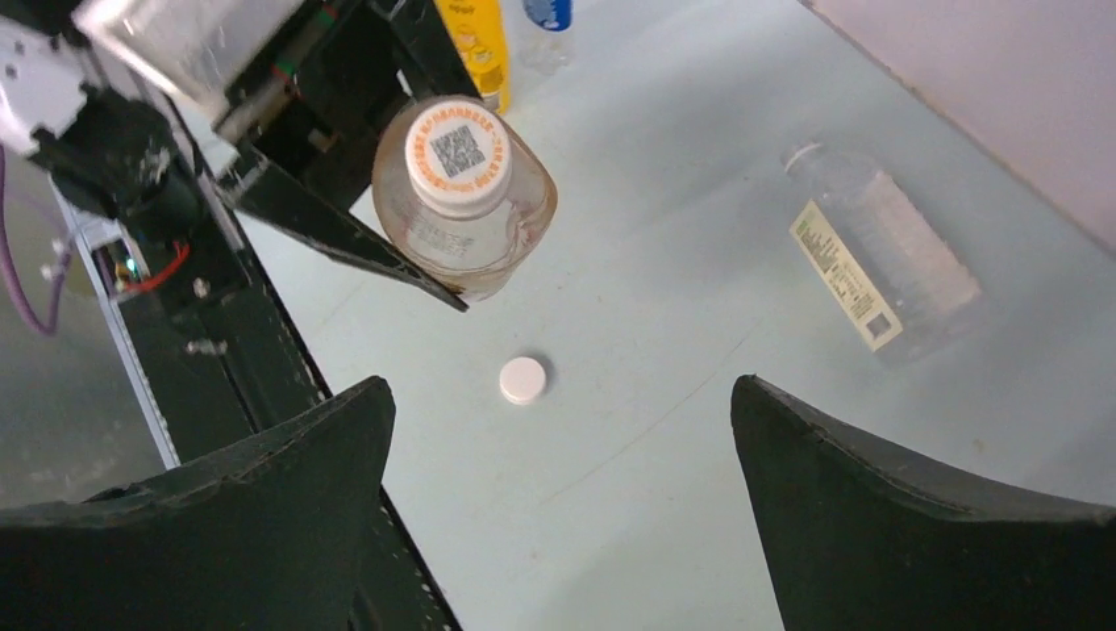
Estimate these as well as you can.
1. In pixel coordinates where y counts downward from the top row, which of the bottle located at 462,184 or the small white cap located at 524,373 has the larger y value?
The small white cap
2. A gripper starting at the camera moves straight at a fixed speed. Which of the small white cap located at 524,373 or the bottle located at 462,184 takes more time to reach?
The small white cap
3. Would the bottle located at 462,184 need a longer hook than the small white cap located at 524,373 to pull it in to the camera?
No
